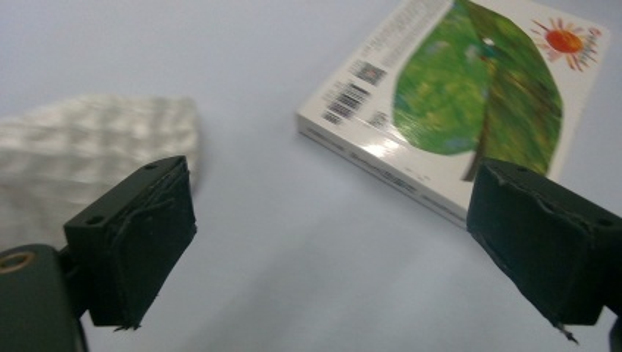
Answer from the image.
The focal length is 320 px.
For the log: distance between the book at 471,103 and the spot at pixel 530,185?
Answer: approx 11.7 cm
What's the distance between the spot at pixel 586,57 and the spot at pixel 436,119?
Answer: Just about 11.5 cm.
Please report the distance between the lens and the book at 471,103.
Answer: Roughly 17.6 cm from the viewpoint.
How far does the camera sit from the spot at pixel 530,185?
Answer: Roughly 7.5 cm.
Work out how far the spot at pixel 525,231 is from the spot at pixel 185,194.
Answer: I'd say 8.5 cm.
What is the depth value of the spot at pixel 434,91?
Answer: Somewhere near 18.0 cm.
